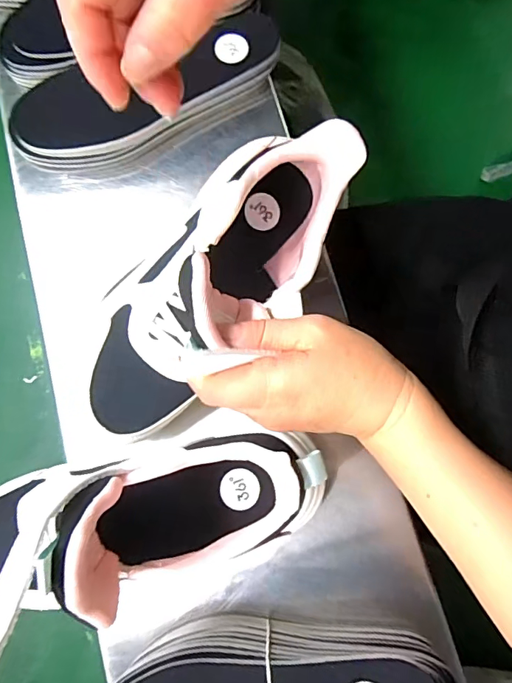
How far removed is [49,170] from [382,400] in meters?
0.33

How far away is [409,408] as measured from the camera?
0.24 m

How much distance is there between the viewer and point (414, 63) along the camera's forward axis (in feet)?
4.55

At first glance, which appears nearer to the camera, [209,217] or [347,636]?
[209,217]

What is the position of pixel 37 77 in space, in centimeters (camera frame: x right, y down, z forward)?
(-18.7, -22.6, 40.0)

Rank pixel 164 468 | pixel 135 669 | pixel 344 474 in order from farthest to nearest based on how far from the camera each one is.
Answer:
pixel 344 474, pixel 135 669, pixel 164 468

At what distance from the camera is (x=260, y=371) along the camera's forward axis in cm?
22.2

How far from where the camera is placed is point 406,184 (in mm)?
1517

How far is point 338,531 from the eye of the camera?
33.7 cm

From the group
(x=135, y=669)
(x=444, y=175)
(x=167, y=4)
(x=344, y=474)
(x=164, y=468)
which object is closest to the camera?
(x=167, y=4)

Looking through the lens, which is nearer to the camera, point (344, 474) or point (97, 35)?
point (97, 35)

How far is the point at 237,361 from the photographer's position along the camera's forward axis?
228mm

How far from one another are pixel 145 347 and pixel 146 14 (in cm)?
17.6

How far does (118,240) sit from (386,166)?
1334mm

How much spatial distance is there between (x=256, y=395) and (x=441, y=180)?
1.54 meters

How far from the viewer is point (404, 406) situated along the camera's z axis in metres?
0.23

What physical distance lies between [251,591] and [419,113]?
1513 mm

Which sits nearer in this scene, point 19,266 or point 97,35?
point 97,35

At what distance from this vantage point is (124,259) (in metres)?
0.38

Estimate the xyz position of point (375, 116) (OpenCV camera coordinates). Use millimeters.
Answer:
(370, -695, 1437)

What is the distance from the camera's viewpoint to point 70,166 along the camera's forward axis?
38.7 cm

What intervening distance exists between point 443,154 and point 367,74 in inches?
13.76

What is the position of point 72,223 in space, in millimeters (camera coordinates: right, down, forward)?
(-153, -98, 388)
